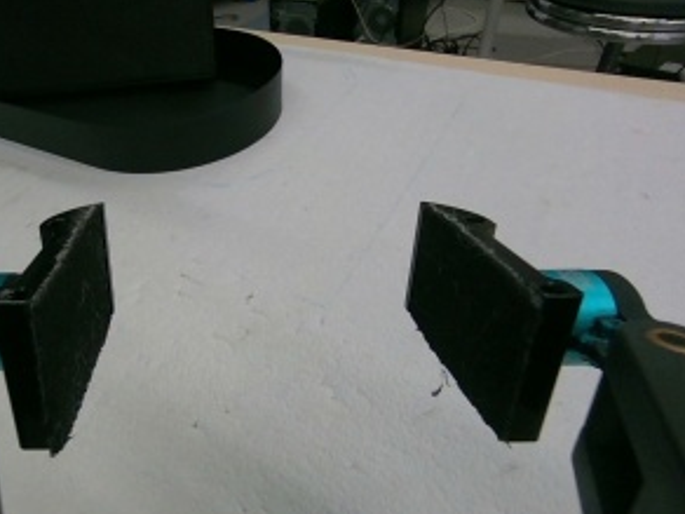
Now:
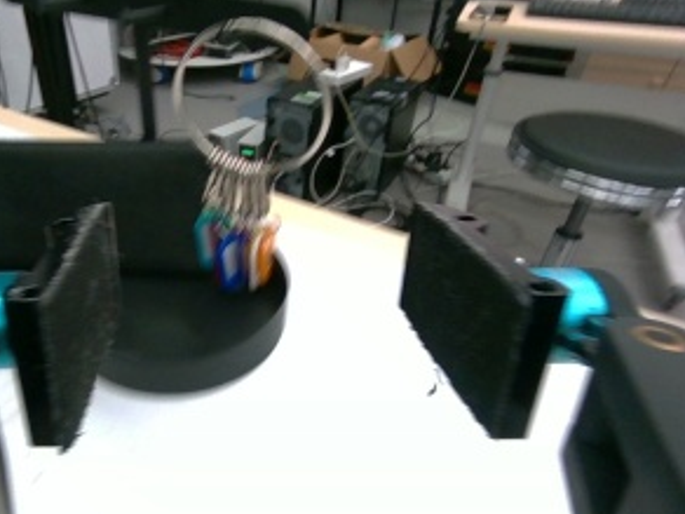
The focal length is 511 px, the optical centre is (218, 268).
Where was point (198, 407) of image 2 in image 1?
[196, 177]
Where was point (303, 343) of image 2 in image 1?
[302, 125]
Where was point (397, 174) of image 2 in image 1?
hidden
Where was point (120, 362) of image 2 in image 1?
[114, 134]
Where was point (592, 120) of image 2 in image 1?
out of view
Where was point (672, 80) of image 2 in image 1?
out of view
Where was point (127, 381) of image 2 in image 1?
[124, 158]
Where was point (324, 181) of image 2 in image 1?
hidden
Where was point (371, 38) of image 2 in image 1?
out of view
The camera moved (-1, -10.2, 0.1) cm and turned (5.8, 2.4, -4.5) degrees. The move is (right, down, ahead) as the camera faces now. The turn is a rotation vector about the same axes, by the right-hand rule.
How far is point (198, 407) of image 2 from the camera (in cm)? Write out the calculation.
Same point in image 1: (196, 177)
Lens distortion: small
Corrected for the turn = (196, 177) rotated by (-5.8, -2.4, 4.5) degrees = (180, 227)
Parallax in y = 227 - 407 = -180 px
Pixels from centre = 227 - 268 = -41 px
Depth = (focal length × move down - pixels from centre × move ahead) / parallax = (511 × (-10.2) - (-41) × 0.1) / (-180) = (-5212.2 - (-4.1)) / (-180) = -5208.1 / (-180) = 28.9 cm
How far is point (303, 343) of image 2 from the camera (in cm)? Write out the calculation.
Same point in image 1: (302, 125)
Lens distortion: small
Corrected for the turn = (302, 125) rotated by (-5.8, -2.4, 4.5) degrees = (287, 186)
Parallax in y = 186 - 343 = -157 px
Pixels from centre = 186 - 268 = -82 px
Depth = (focal length × move down - pixels from centre × move ahead) / parallax = (511 × (-10.2) - (-82) × 0.1) / (-157) = (-5212.2 - (-8.2)) / (-157) = -5204 / (-157) = 33.1 cm
